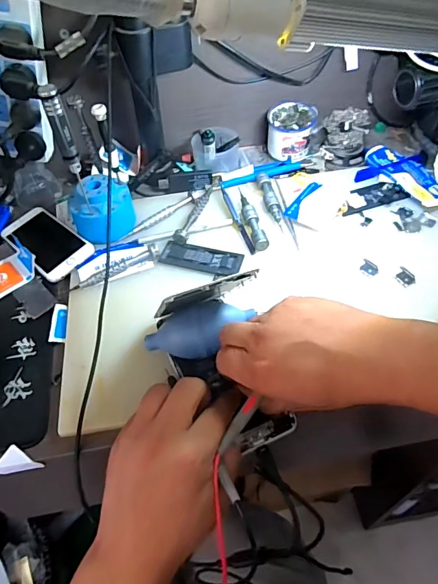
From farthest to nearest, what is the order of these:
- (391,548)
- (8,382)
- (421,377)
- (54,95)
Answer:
(391,548), (8,382), (54,95), (421,377)

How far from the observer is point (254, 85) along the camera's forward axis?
1.984 ft

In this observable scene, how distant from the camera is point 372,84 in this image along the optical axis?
609 millimetres

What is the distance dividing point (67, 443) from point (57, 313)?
14.2 cm

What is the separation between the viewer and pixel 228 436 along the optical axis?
1.088ft

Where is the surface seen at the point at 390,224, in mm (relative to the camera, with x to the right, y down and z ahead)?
(203, -84, 526)

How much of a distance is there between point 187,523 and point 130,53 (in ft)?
1.490

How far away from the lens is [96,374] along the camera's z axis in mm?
407

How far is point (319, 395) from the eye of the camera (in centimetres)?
31.5

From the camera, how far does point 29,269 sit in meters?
0.501

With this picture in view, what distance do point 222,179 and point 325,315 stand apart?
0.313 metres

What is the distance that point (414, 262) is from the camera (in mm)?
489

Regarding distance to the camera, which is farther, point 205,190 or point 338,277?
point 205,190

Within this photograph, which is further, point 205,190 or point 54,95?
point 205,190

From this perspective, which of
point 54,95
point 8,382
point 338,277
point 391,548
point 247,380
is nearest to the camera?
point 247,380

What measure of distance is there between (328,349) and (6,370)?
31.6cm

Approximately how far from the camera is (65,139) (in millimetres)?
404

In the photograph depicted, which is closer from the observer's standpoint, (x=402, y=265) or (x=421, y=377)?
(x=421, y=377)

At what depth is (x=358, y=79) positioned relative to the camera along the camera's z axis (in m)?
0.600

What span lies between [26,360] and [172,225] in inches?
8.87

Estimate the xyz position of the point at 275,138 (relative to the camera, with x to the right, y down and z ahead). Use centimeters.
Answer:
(7.6, -21.5, 59.5)

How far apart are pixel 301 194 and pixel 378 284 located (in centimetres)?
16.0

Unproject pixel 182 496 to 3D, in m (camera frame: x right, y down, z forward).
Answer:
(-0.026, 0.140, 0.303)
